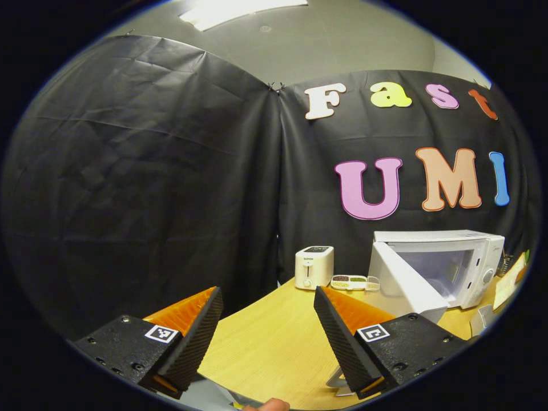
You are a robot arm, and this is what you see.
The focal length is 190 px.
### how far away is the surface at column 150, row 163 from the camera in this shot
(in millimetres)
Around 431 millimetres.

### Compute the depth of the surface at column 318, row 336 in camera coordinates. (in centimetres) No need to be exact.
Somewhere near 30 centimetres.

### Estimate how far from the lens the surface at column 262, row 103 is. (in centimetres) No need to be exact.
92 centimetres or so.

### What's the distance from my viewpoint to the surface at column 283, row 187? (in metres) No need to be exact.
I'd estimate 0.94 metres.

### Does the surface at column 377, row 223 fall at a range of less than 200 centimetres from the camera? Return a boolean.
True

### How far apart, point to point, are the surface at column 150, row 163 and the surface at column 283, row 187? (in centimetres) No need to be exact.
Approximately 65 centimetres.

